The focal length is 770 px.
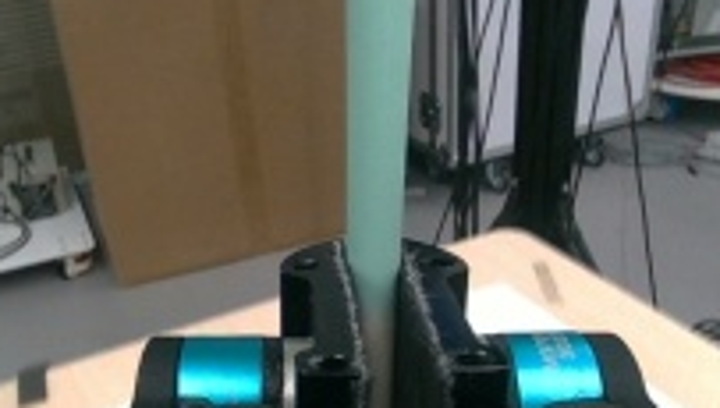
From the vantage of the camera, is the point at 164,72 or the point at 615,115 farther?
the point at 615,115

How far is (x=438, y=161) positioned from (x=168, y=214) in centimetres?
83.6

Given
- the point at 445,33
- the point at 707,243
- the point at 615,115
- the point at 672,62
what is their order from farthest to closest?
1. the point at 672,62
2. the point at 615,115
3. the point at 445,33
4. the point at 707,243

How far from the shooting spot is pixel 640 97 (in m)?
2.53

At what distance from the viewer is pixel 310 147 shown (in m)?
2.03

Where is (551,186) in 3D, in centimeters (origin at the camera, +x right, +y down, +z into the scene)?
(34.2, -2.8, 144.7)

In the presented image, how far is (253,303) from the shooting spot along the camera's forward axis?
183.1 centimetres

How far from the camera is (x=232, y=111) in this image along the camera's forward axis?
1900 mm

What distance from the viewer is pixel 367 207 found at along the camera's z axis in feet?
0.32

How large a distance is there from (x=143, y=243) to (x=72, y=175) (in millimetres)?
591

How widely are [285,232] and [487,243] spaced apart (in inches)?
55.67

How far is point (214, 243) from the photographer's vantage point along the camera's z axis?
1996 millimetres

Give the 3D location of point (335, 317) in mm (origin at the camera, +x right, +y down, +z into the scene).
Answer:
(-3, 14, 91)

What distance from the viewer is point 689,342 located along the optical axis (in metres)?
0.56

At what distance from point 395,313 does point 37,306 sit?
192.3 centimetres

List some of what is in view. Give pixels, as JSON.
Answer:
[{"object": "handle", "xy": [384, 69]}]

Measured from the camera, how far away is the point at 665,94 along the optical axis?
2833 mm

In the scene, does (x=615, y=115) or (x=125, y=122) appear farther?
(x=615, y=115)
